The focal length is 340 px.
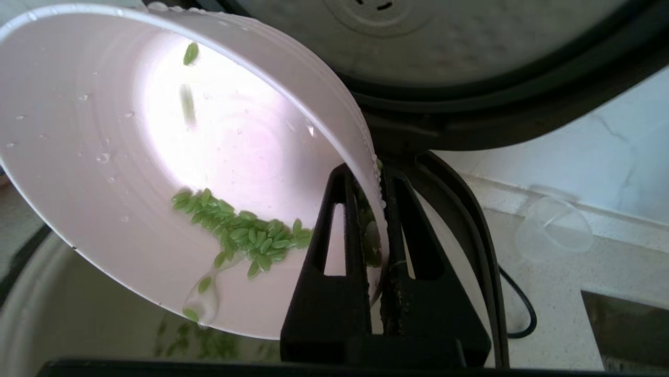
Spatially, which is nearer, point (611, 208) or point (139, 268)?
point (139, 268)

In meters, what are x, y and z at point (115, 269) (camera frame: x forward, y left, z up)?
(0.164, 0.108, -0.039)

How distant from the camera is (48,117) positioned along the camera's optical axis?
138 mm

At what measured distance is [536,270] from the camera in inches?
17.15

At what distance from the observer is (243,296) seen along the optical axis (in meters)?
0.180

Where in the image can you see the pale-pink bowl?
(157, 157)

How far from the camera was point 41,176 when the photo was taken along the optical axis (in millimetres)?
143

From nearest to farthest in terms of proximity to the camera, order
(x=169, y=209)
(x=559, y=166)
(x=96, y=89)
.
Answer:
(x=96, y=89) < (x=169, y=209) < (x=559, y=166)

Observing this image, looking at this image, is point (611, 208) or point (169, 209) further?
point (611, 208)

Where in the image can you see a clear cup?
(553,227)

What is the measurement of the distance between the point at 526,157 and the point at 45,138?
0.463 metres

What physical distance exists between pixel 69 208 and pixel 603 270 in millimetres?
589

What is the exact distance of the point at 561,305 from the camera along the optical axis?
412 mm

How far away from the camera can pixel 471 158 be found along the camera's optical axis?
0.436m

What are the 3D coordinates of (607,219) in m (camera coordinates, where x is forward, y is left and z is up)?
(0.478, -0.390, -0.043)

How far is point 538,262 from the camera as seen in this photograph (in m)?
0.446

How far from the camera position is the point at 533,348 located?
14.52 inches

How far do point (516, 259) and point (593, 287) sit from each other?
10.9 centimetres

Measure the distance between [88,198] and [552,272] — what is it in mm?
502
